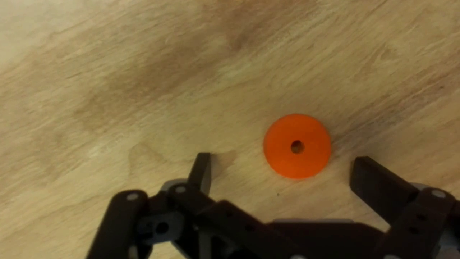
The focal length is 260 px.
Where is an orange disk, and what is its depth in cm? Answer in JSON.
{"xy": [297, 139], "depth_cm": 14.6}
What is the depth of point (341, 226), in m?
0.093
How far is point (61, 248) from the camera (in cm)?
16.6
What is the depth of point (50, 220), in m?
0.165
